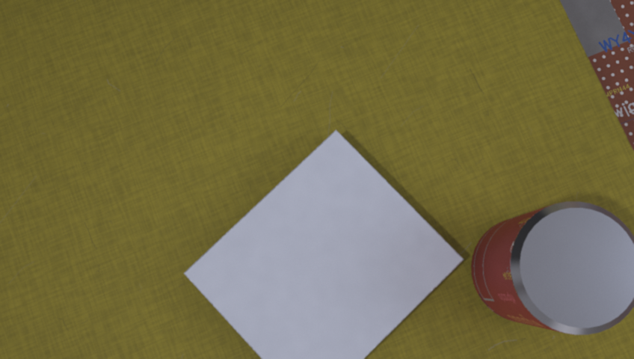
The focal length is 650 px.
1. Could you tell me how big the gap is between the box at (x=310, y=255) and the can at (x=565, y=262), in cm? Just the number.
1.0
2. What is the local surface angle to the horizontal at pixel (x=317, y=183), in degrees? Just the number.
0
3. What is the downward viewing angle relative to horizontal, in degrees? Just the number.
81
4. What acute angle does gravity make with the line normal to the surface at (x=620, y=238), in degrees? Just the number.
0
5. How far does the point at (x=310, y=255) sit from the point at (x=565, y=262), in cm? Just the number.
16.4
